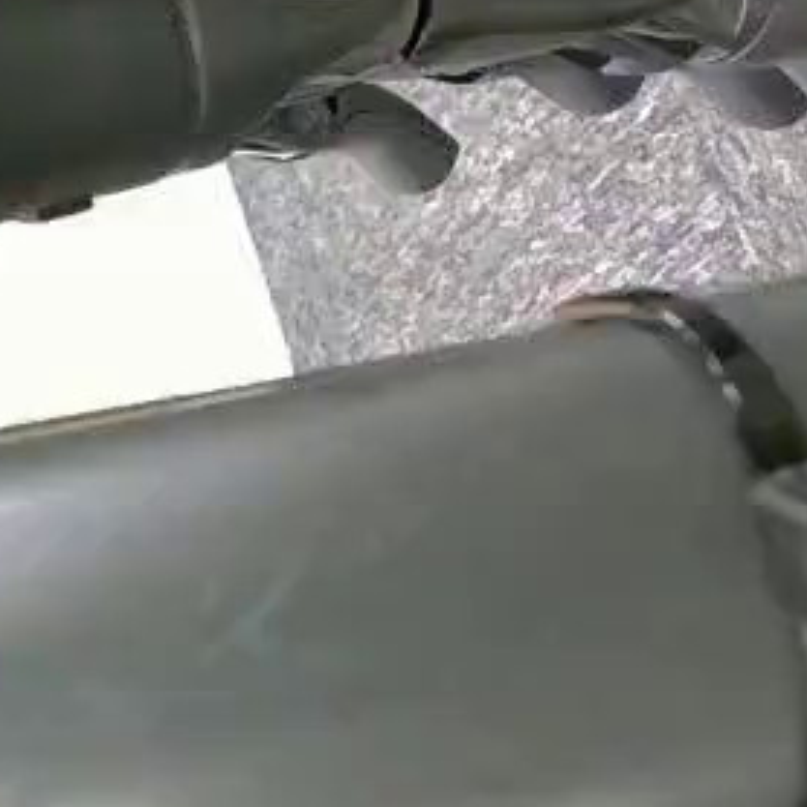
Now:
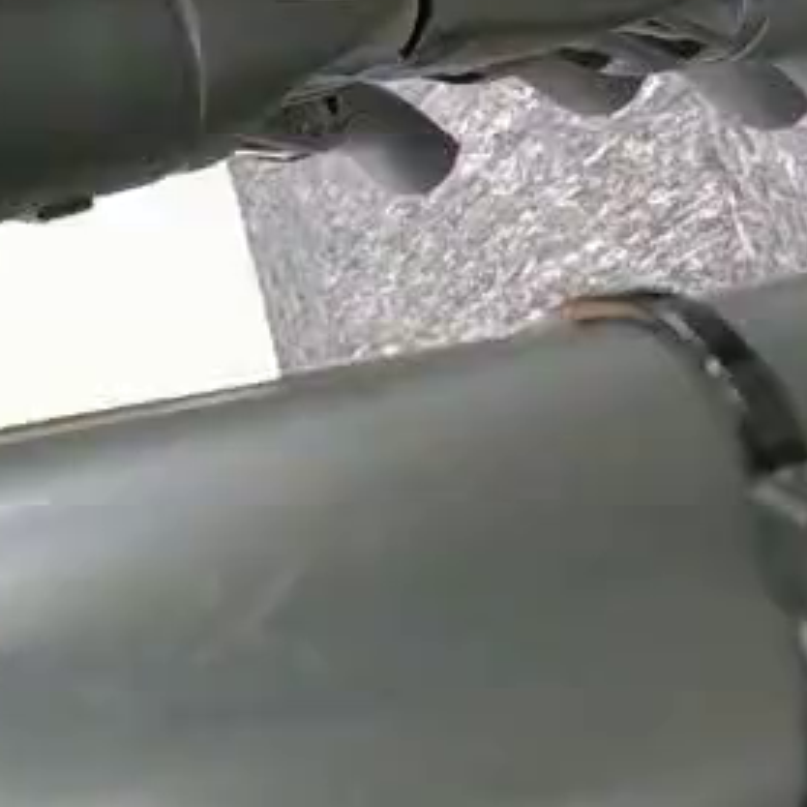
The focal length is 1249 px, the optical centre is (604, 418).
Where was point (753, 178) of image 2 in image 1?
[751, 187]
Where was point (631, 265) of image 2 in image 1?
[641, 282]
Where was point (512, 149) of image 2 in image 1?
[518, 180]
